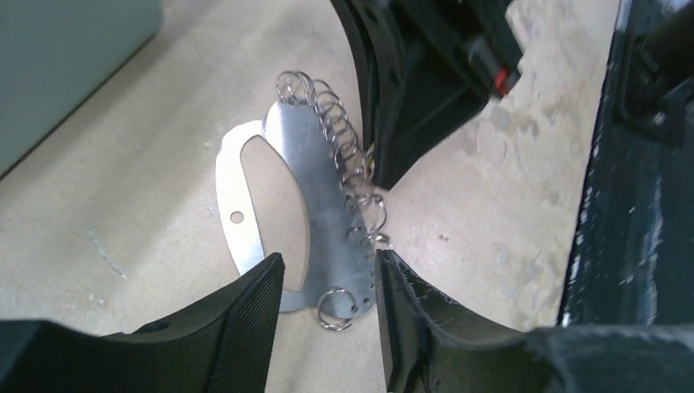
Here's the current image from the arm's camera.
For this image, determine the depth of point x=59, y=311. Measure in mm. It's roughly 175 millimeters from the lens.
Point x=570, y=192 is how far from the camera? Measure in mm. 287 millimeters from the camera.
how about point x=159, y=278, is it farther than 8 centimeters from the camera Yes
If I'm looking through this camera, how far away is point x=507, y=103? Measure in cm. Around 30.2 centimeters.
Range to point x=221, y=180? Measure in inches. Roughly 8.6 inches.
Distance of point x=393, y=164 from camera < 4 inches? No
